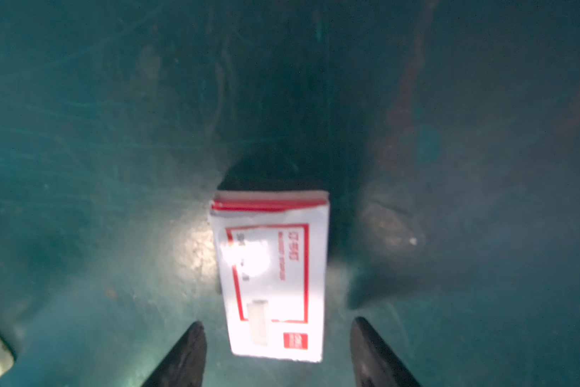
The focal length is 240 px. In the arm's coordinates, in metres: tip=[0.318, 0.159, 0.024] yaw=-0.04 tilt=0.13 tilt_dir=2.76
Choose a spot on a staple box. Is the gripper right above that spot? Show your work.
Staple box: at (274, 276)
Spot straight below the gripper: (271, 333)
Gap right in the image ≈ 0.002 m
Gap up in the image ≈ 0.028 m
Image right, in the arm's axes = (cos(yaw), sin(yaw)) = (cos(-0.04), sin(-0.04)) = (0.999, -0.040)
Image up, in the arm's axes = (-sin(yaw), cos(yaw)) = (0.040, 0.999)
Move = gap right * image right + gap up * image up = 0.002 * (0.999, -0.040) + 0.028 * (0.040, 0.999) = (0.003, 0.028) m
New position = tip + move = (0.318, 0.159) + (0.003, 0.028) = (0.321, 0.187) m
Length of the move = sqrt(0.003^2 + 0.028^2) = 0.028 m
Lined up (within 0.02 m)? 0.028 >= 0.02, so no
